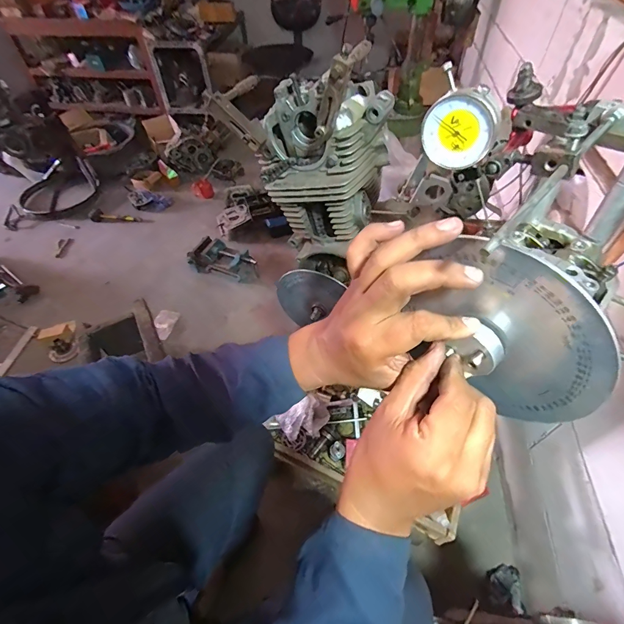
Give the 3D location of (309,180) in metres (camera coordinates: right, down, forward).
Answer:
(-0.003, -0.182, 0.486)

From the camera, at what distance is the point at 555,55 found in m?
1.01

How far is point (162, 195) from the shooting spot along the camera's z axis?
2.26 metres

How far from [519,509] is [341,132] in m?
1.07

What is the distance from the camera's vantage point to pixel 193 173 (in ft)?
7.78

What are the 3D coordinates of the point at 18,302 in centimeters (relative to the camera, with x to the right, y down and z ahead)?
(-139.8, -4.5, 167.8)

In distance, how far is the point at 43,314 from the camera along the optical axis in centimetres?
168.3

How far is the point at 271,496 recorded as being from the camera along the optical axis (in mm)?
984

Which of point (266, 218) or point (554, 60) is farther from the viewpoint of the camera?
point (266, 218)

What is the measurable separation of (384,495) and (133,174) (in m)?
2.77

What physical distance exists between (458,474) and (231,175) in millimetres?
2540

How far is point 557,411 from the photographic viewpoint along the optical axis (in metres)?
0.25

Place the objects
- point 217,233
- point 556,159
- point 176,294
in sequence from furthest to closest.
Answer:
point 217,233, point 176,294, point 556,159

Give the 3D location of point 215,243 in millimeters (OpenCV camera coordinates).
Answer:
(-472, -337, 1728)

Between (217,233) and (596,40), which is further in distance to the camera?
(217,233)

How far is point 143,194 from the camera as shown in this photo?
7.432 feet

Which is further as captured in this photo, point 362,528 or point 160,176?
point 160,176

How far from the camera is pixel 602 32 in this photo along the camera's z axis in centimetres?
79.1

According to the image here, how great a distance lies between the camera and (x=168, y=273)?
1.75 m

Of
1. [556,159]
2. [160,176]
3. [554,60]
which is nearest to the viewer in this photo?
[556,159]

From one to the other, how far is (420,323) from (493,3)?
7.118 ft

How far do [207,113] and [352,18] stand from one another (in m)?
1.17

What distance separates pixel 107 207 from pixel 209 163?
0.68 m
